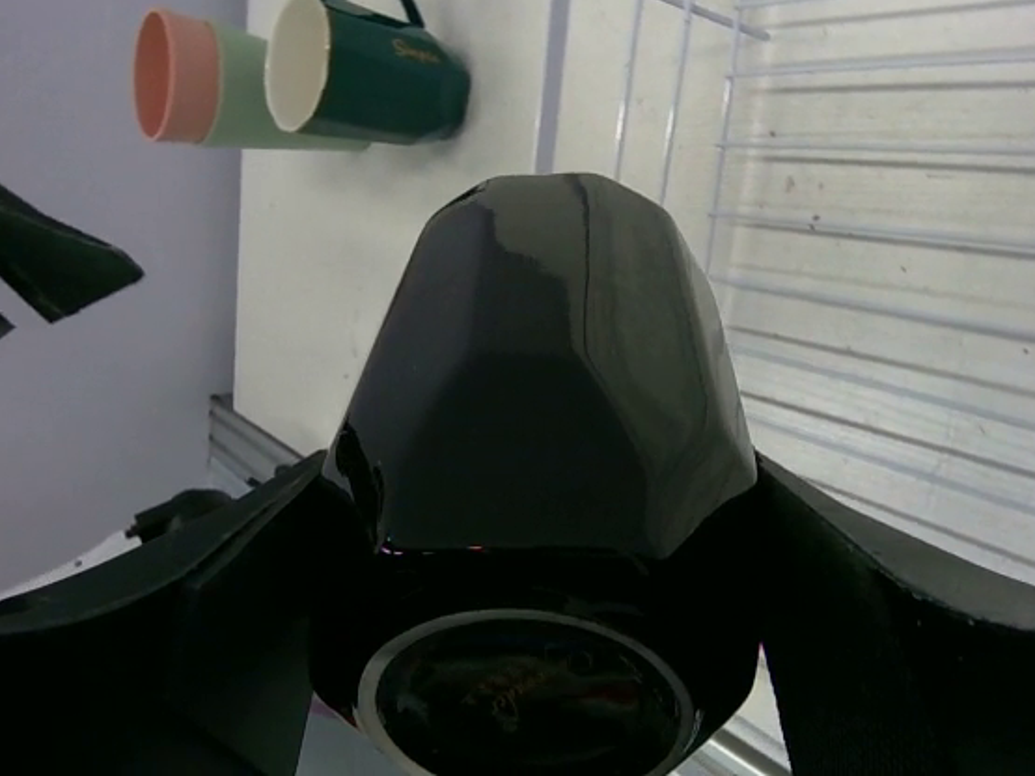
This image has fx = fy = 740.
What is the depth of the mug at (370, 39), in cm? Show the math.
Real span ≈ 10.6 cm
Endpoints: (272, 31), (441, 46)
Apparent span = sqrt((441 - 272)^2 + (46 - 31)^2) = 170 px
Distance from the camera = focal length * real span / apparent span = 740 * 10.6 / 170 = 46.1 cm
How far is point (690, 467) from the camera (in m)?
0.102
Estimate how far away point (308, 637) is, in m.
0.110
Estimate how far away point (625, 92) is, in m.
0.390
